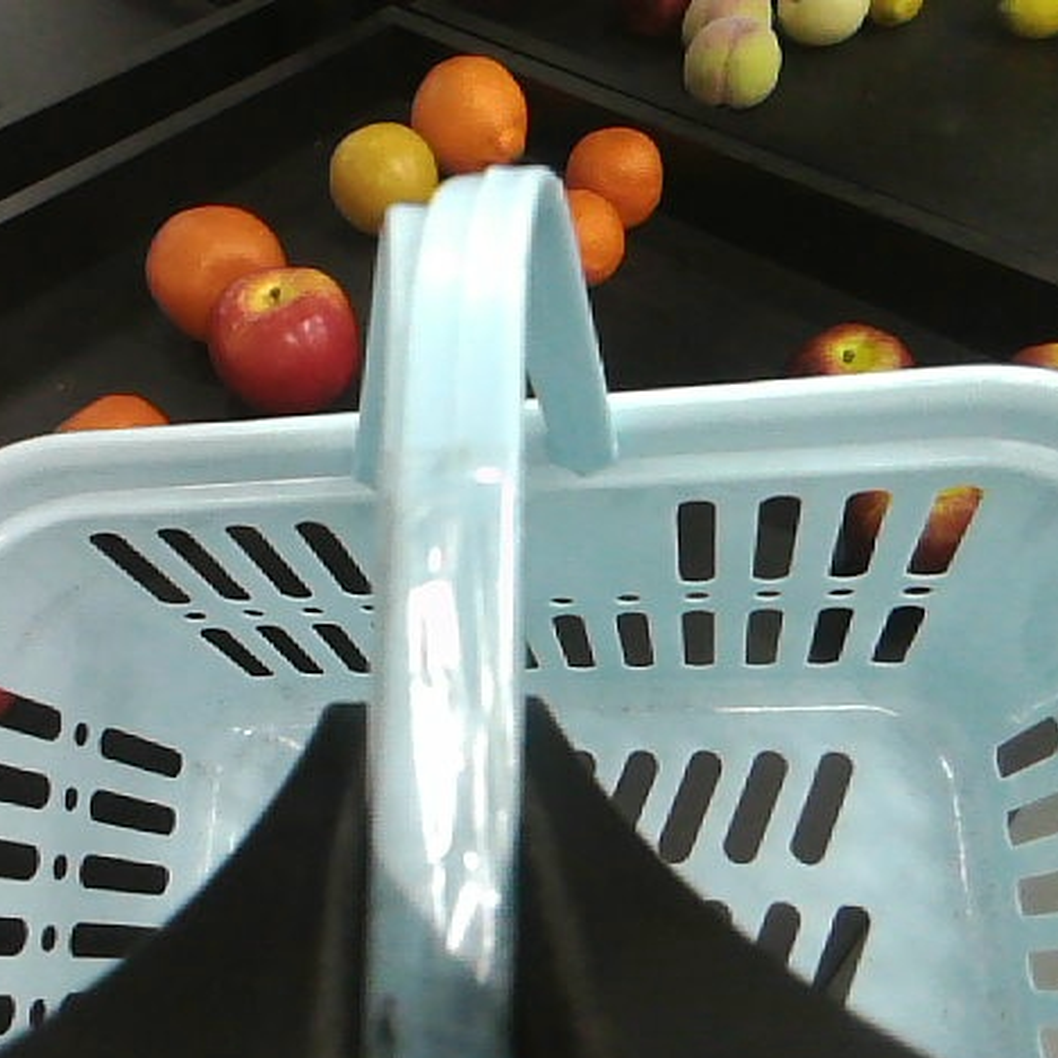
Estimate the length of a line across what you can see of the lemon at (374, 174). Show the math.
Real span: about 7.8 cm
Edge pixels: (335, 201), (424, 142)
Span in the image = sqrt((424 - 335)^2 + (201 - 142)^2) = 107 px
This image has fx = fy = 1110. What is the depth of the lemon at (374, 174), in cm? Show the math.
Distance from the camera = focal length * real span / span in the image = 1110 * 7.8 / 107 = 80.9 cm
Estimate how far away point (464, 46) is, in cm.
93.3
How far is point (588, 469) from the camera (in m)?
0.224
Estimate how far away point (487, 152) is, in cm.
86.8
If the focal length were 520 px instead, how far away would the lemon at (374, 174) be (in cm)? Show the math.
Distance from the camera = focal length * real span / span in the image = 520 * 7.8 / 107 = 37.9 cm
